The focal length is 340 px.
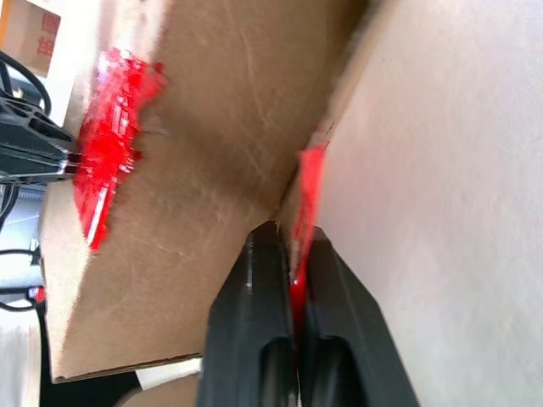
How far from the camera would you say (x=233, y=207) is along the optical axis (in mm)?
94

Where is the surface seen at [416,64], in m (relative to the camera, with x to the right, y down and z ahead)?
(0.046, -0.042, 0.100)

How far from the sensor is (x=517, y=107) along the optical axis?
0.082 m

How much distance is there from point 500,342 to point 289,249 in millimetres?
55

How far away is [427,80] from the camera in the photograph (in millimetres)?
98

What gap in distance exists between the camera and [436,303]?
0.089 m

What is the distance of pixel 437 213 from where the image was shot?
92 millimetres

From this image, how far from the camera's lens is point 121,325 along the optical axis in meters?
0.092

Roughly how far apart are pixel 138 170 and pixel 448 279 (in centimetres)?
8.2

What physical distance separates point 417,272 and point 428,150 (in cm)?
3.5

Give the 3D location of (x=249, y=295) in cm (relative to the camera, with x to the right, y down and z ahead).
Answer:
(-0.3, 1.7, 6.2)

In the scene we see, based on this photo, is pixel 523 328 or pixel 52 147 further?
pixel 52 147

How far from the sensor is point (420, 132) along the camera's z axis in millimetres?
98

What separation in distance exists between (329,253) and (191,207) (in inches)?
1.47

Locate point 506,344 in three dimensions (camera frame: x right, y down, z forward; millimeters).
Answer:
(57, 33, 77)

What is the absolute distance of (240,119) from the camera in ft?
0.274

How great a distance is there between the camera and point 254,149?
0.090 meters

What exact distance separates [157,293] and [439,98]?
3.84 inches

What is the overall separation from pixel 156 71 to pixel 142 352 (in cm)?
7.9
